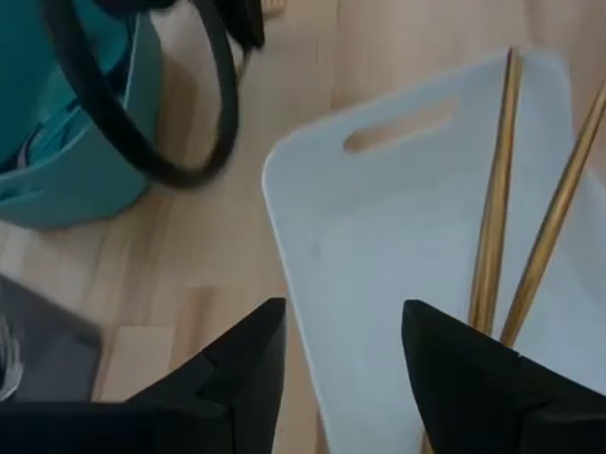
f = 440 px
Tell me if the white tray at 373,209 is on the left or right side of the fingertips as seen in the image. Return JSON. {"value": "right"}
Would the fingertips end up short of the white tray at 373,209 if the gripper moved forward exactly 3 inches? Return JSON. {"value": true}
